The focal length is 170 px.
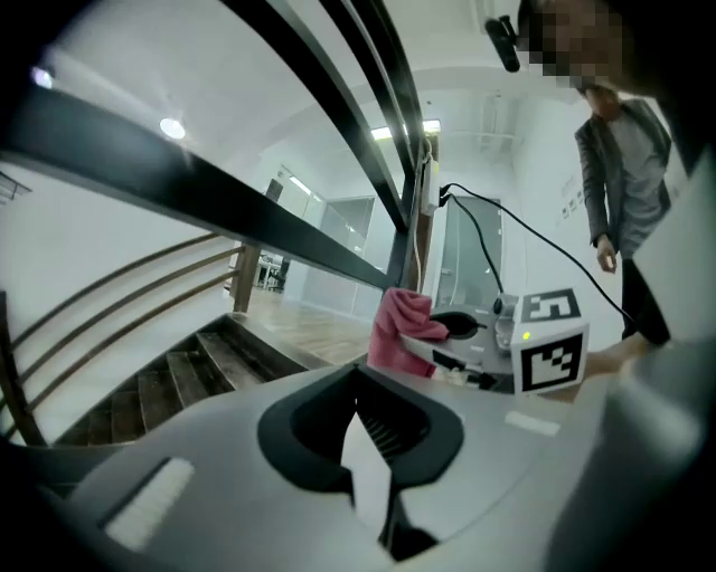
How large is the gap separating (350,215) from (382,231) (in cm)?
76.6

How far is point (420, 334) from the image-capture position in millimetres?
178

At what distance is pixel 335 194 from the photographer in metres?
3.268

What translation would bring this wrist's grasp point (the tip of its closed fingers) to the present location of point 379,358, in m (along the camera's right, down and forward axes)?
(0.024, 0.041, 0.097)

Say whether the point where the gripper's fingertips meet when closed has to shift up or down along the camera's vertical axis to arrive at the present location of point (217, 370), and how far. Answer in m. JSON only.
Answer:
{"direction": "down", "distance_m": 0.372}

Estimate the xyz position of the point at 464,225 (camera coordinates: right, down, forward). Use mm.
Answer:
(1632, -890, 2197)

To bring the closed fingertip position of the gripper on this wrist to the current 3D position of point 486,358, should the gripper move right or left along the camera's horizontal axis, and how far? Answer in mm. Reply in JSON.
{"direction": "right", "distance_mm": 117}

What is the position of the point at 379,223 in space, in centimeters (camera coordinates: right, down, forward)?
(41.8, -103.3, 277.0)

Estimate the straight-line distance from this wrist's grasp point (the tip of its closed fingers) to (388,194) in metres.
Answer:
0.297

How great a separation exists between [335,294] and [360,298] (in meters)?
0.486

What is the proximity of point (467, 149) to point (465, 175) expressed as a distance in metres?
0.622

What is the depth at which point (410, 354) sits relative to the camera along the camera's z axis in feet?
0.627

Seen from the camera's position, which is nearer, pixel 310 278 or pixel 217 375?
pixel 217 375

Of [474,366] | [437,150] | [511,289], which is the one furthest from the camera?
[511,289]

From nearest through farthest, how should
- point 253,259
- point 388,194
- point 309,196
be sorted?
1. point 388,194
2. point 253,259
3. point 309,196

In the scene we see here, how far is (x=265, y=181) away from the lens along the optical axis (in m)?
2.121

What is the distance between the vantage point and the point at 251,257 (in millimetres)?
1238

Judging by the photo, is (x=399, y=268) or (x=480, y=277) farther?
(x=480, y=277)

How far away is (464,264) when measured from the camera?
217.1 cm

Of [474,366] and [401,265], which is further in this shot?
[401,265]

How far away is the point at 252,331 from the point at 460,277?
2.500 m

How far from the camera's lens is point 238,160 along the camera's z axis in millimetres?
2096

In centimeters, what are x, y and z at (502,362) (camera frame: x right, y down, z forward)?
(13.7, 7.2, 12.0)

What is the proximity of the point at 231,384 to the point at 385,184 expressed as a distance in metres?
0.915

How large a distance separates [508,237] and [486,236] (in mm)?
324

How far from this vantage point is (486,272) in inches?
80.01

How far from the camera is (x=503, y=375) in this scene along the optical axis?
4.48 inches
